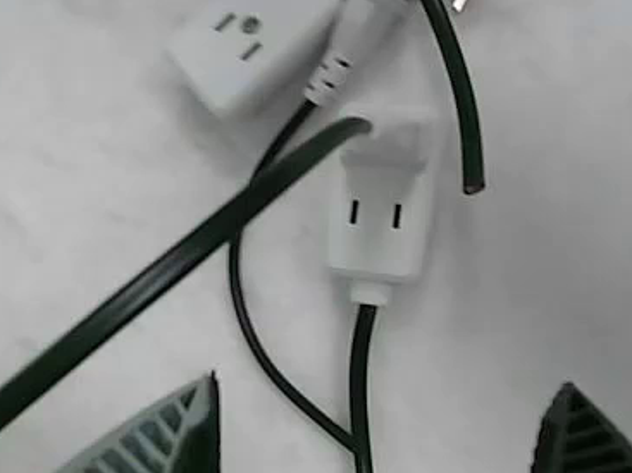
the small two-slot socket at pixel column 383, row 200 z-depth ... 0.23 m
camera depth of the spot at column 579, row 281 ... 0.22 m
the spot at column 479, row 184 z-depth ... 0.18 m
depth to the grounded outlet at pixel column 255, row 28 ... 0.23 m
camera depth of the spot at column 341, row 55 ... 0.23 m
